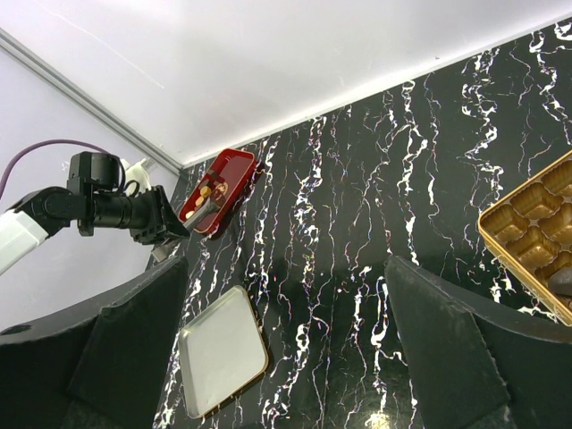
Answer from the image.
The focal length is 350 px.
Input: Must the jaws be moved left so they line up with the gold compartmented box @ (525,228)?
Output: nope
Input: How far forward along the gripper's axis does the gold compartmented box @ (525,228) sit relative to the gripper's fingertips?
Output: 18.8 centimeters
